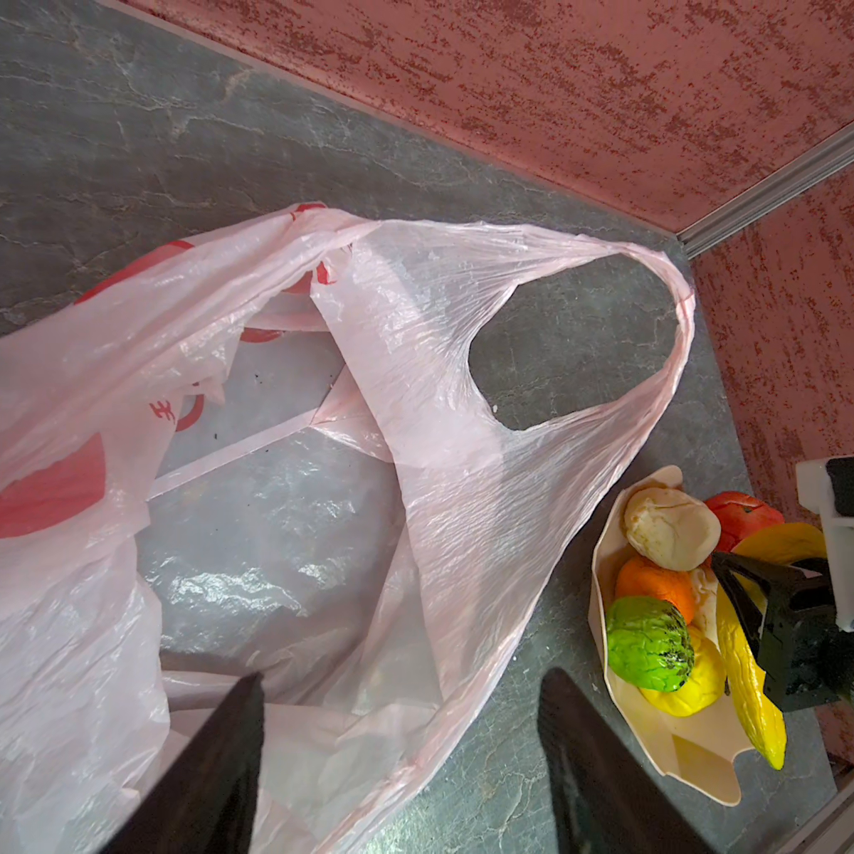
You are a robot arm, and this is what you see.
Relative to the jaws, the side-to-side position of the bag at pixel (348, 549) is 4cm to the left.
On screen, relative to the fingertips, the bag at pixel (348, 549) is higher.
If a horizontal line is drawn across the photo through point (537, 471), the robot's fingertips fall below it.
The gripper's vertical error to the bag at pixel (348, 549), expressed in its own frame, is 14cm down.
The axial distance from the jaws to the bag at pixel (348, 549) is 21cm.
